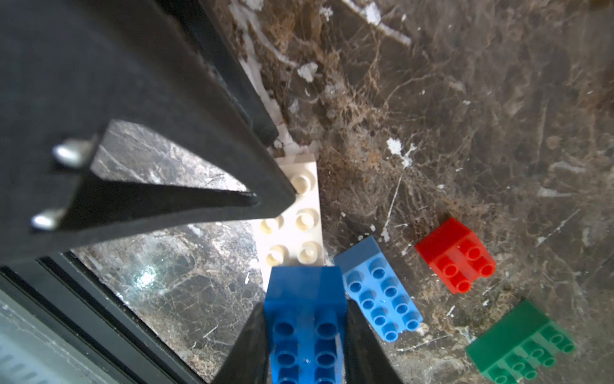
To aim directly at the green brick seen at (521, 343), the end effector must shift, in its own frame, down.
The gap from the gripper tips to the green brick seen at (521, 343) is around 18.3 cm.
